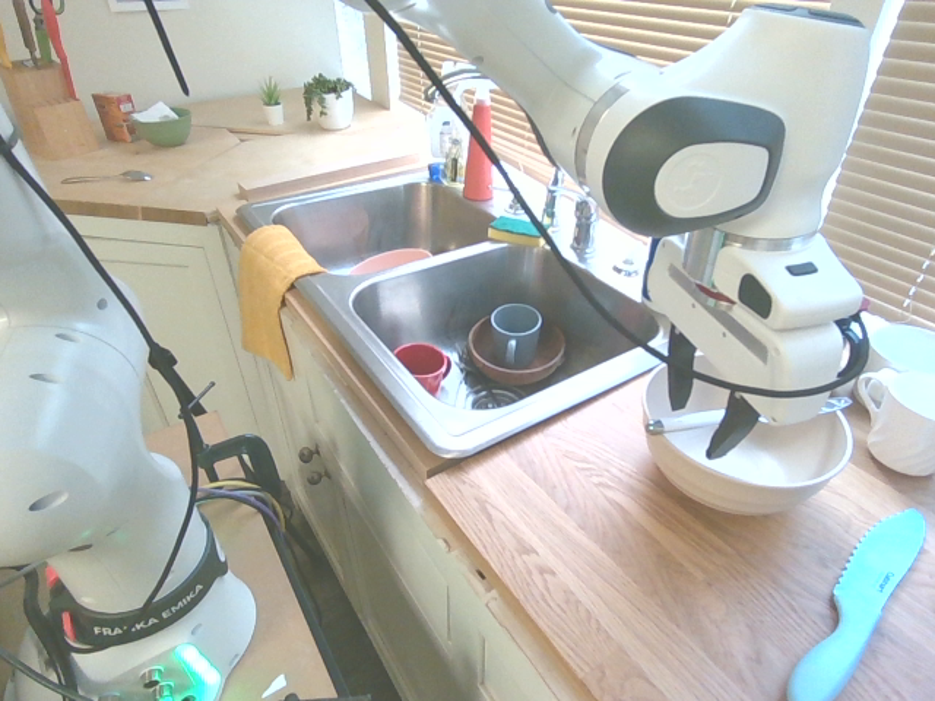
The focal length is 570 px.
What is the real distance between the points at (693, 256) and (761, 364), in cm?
9.3
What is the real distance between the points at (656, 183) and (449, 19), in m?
0.164
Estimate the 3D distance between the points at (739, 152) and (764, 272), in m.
0.092
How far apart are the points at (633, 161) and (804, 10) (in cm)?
12.1
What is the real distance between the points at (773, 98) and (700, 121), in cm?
5.3
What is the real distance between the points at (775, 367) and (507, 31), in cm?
29.1
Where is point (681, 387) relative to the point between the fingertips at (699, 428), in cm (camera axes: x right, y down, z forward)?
-1.0, -3.8, 1.8
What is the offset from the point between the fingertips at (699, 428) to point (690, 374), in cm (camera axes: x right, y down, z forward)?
-0.5, -5.1, 1.0
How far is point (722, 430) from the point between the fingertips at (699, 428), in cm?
5.7
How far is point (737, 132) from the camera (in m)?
0.318
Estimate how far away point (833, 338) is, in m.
0.379
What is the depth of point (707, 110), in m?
0.317
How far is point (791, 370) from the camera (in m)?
0.379
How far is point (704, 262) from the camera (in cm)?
41.8
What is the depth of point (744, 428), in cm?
47.3
